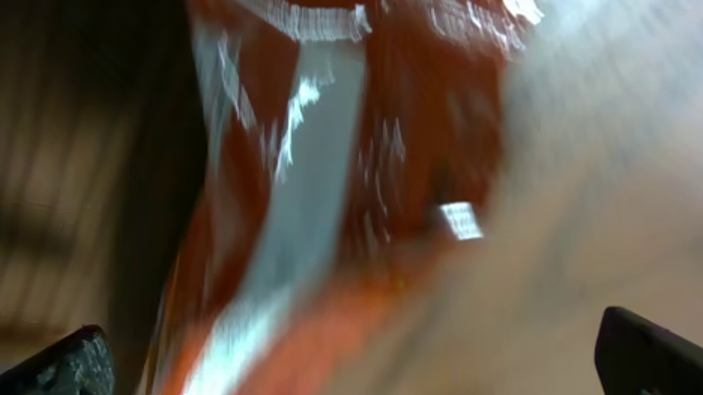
What is the distance between the camera and the surface at [582, 195]? Answer in inches.

4.5 inches

What's the z-distance of the surface at [433, 298] from the camera? Answer in inches.

5.4 inches

Depth reading at the surface at [553, 23]? Answer in inches.

3.2 inches

How far is the surface at [553, 23] from the surface at [582, 195]? Answer in inches.

1.9 inches

